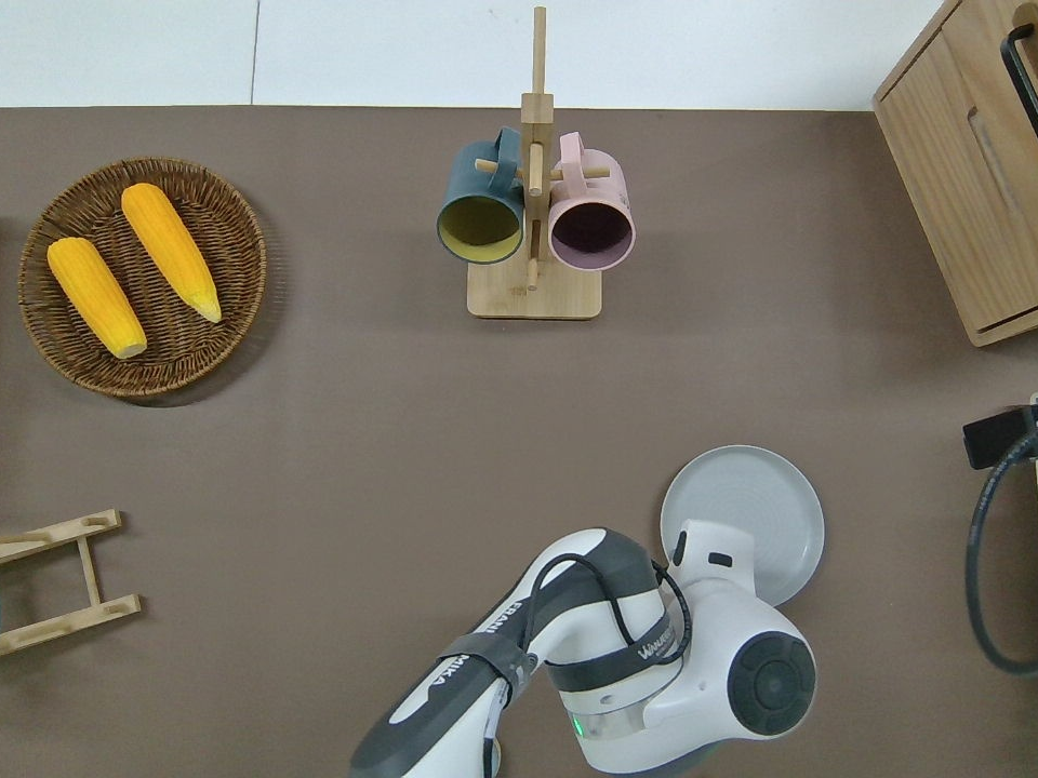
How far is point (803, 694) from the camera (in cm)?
50.9
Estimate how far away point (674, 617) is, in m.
0.612
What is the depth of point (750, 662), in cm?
50.0
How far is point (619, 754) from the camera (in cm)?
52.4
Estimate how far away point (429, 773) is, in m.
0.408
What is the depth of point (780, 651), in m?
0.507
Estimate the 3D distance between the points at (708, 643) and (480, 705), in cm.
17.5
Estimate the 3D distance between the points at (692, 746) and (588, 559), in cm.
14.6
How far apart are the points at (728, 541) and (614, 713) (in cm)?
19.8
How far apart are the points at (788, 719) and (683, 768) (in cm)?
9.0
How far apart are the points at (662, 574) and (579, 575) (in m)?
0.217
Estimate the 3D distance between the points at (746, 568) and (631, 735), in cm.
19.4
